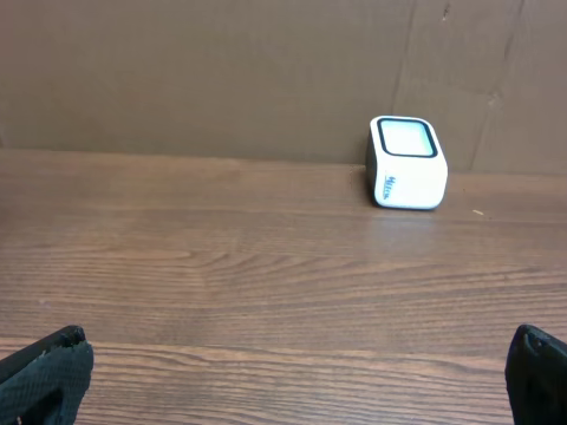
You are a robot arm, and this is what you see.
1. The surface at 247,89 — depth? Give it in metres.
0.577 metres
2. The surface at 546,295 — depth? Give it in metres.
0.371 metres
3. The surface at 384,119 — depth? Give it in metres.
0.534 metres
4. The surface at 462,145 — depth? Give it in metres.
0.607 metres
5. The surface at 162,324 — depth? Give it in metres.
0.315 metres
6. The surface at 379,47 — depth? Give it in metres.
0.539 metres
